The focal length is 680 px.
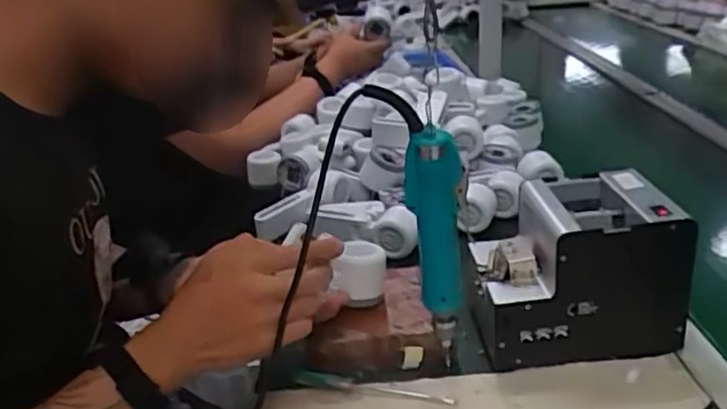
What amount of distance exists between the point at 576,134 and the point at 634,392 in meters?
0.989

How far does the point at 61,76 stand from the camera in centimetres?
58.0

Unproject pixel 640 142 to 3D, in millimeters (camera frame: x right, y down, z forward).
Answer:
(556, -125, 1355)

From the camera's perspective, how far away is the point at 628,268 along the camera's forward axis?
23.41 inches

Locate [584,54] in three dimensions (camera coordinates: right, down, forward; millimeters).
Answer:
(561, -380, 1710)

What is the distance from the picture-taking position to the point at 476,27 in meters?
1.987

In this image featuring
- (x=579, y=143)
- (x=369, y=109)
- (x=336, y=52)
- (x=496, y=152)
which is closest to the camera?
(x=496, y=152)

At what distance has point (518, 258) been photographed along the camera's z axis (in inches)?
25.12

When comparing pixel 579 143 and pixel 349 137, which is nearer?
pixel 349 137

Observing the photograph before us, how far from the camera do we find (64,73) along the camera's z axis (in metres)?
0.579

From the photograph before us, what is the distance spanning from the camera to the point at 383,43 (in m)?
1.279

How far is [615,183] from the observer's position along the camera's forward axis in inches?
26.05

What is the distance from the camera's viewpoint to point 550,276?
635 mm

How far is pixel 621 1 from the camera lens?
6.799ft

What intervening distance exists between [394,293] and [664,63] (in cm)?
151.8

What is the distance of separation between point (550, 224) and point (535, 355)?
12.9 centimetres

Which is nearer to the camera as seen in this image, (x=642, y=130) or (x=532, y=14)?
(x=642, y=130)

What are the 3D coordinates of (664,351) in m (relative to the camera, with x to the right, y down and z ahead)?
(0.284, 0.138, 0.636)

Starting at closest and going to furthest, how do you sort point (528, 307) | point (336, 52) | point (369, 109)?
point (528, 307) < point (369, 109) < point (336, 52)

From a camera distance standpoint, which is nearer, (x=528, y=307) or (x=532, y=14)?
(x=528, y=307)

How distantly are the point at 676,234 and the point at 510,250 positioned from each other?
5.70 inches

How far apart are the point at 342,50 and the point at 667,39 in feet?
3.565

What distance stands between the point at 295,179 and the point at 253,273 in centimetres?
48.8
